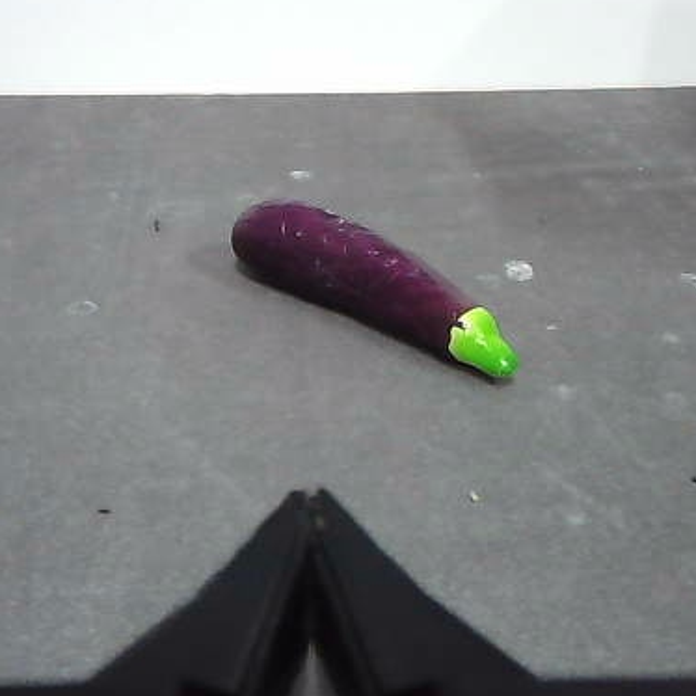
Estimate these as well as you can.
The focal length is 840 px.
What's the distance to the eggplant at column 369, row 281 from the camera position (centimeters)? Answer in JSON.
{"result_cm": 39.7}
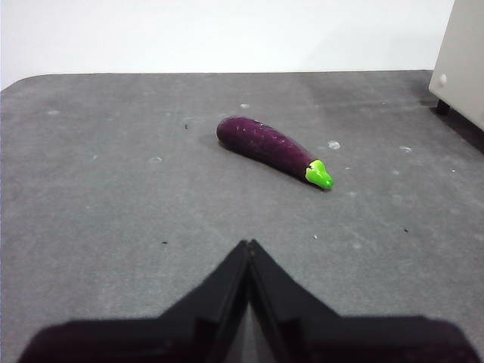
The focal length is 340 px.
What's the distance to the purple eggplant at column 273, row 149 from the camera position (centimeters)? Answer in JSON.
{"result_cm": 39.4}
